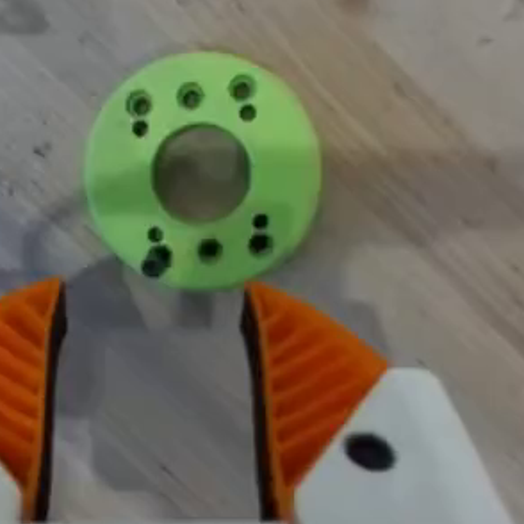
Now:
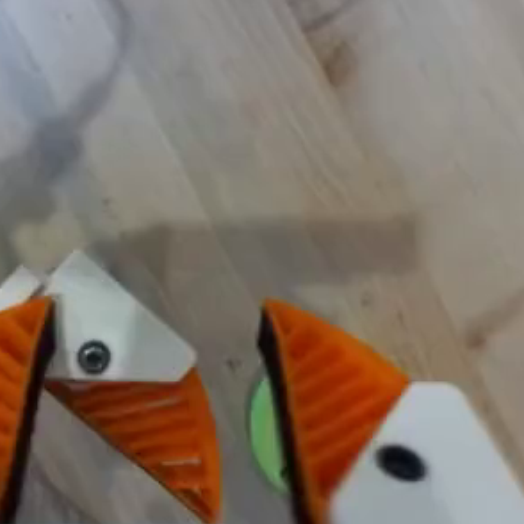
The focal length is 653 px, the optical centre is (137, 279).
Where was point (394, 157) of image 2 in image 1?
out of view
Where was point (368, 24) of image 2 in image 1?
out of view
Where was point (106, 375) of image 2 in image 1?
moved
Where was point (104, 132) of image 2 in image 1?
out of view
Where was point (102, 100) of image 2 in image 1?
out of view
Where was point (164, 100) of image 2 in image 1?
out of view
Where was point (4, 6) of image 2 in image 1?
out of view
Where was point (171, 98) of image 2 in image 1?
out of view
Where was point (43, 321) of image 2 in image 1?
on the gripper
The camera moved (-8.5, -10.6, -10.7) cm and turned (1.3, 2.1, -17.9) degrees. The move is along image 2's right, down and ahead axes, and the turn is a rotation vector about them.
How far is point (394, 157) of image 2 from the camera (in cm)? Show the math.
In image 1: out of view, so can't triangulate
Depth by eye ≈ 35.1 cm
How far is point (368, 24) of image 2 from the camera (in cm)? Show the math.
In image 1: out of view, so can't triangulate
Depth by eye ≈ 34.6 cm
